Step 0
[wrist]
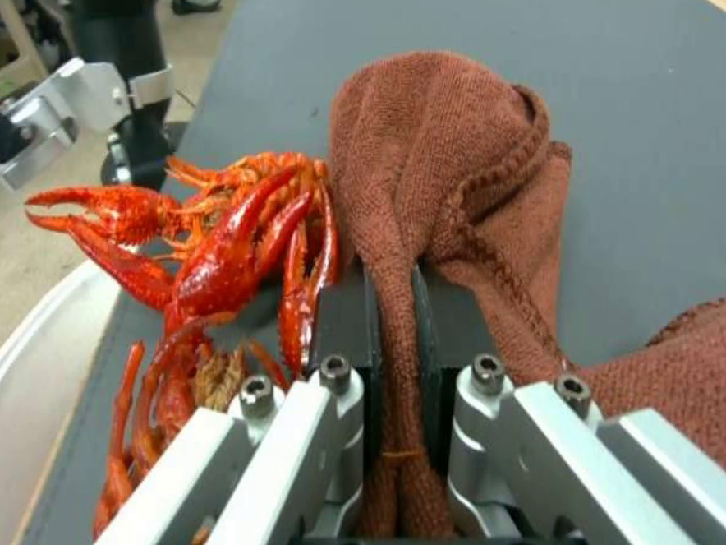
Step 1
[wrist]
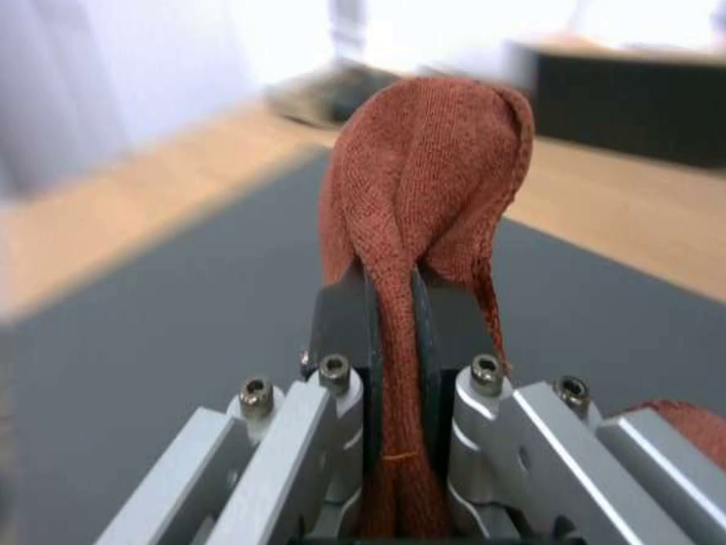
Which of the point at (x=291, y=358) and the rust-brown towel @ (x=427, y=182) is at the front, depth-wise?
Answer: The rust-brown towel @ (x=427, y=182).
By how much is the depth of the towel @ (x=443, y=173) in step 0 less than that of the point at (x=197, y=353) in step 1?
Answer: 0.17 m.
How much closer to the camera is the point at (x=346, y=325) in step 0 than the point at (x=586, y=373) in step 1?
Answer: 0.15 m.
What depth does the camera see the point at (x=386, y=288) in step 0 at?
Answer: 0.12 m.
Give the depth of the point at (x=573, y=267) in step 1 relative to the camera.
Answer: 0.32 m.
